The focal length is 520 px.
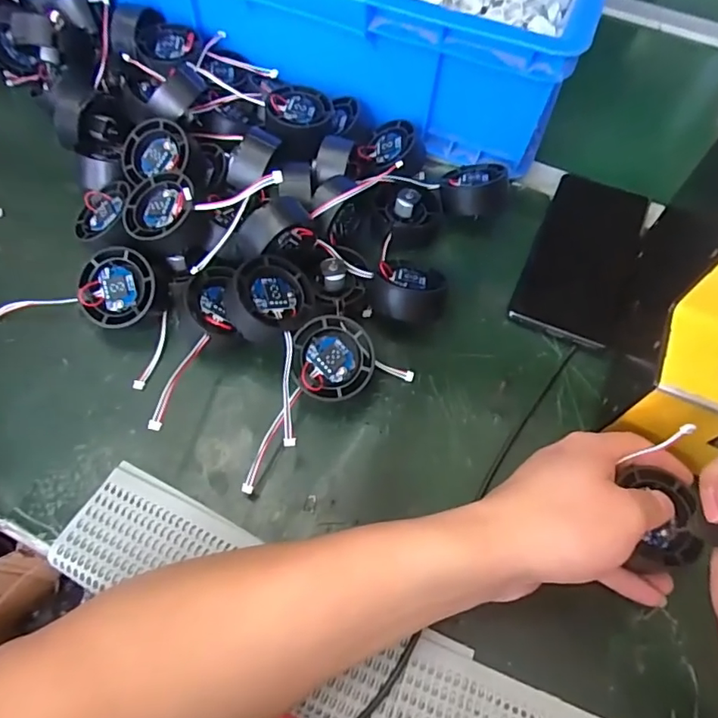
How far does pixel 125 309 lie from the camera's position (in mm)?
346

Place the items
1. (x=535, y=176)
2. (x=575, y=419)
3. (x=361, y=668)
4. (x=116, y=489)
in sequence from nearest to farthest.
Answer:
(x=361, y=668), (x=116, y=489), (x=575, y=419), (x=535, y=176)

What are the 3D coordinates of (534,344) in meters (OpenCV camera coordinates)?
(0.127, -0.010, 0.379)

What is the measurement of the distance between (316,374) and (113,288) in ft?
0.484

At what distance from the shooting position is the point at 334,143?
395mm

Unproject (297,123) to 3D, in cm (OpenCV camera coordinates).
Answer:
(-4.7, -18.1, 40.0)

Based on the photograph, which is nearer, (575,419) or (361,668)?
(361,668)

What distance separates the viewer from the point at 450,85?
0.409m

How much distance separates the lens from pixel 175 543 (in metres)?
0.294

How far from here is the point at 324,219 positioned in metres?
0.367

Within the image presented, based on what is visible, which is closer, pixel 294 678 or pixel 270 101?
pixel 294 678

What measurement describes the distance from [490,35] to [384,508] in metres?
0.328

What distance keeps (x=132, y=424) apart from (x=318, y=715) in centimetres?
19.4

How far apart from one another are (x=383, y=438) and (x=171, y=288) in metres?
0.180

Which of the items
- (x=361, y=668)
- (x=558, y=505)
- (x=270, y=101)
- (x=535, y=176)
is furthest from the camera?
(x=535, y=176)

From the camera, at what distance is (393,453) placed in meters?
0.326

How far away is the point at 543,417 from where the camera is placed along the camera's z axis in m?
0.350

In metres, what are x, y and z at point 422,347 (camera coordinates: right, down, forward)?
(0.044, -0.008, 0.366)

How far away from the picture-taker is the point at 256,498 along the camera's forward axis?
12.28 inches

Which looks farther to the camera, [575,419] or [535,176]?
[535,176]

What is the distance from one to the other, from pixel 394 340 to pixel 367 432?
0.075 meters

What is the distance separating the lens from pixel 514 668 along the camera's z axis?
0.276 metres

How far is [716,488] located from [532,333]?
177mm
